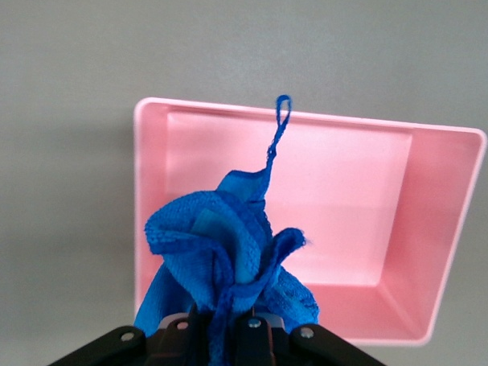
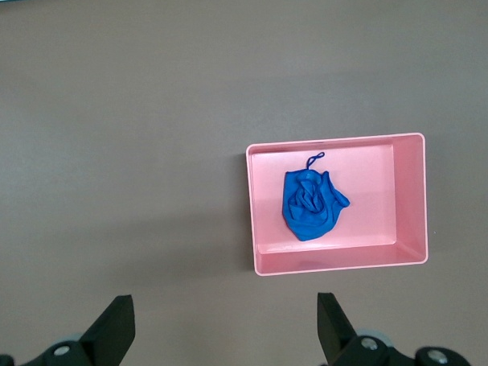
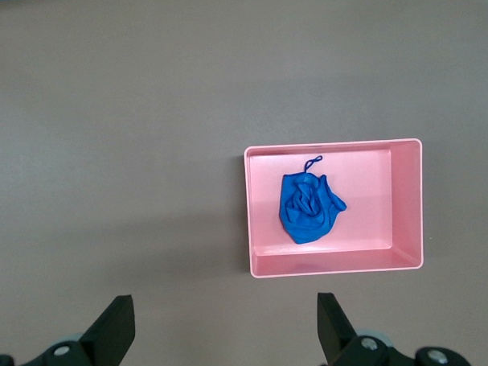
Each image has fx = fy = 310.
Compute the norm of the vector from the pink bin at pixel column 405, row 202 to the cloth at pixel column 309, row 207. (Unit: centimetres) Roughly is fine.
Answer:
19
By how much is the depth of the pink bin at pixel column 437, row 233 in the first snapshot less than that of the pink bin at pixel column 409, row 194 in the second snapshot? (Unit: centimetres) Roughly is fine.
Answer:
27
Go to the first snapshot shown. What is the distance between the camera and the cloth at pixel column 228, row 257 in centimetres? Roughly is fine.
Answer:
13
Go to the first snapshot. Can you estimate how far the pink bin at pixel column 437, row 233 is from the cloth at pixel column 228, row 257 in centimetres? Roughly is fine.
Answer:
30
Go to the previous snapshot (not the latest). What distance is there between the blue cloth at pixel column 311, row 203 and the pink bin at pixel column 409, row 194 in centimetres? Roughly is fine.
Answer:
19
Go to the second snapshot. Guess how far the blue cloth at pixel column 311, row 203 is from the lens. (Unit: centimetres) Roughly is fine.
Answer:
62
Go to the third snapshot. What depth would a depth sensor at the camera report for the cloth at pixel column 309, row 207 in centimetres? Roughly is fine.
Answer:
62
